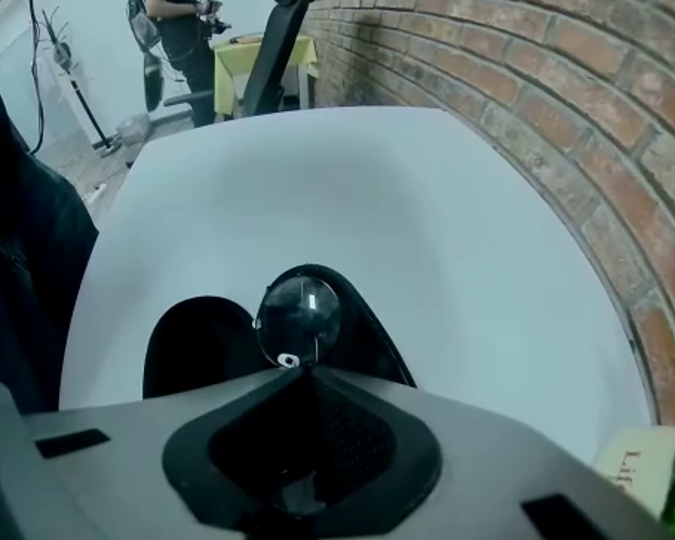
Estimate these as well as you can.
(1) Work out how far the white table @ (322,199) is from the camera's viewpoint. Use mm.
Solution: 222 millimeters, roughly.
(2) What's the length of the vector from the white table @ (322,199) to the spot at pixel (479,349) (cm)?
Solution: Best guess: 19.5 centimeters.
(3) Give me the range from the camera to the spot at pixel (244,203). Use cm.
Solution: I'd estimate 21.1 centimeters.
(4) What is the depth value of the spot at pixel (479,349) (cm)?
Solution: About 15.9 centimeters from the camera.
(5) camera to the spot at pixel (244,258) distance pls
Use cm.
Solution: 17.9 centimeters or so.
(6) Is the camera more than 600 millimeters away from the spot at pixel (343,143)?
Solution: No
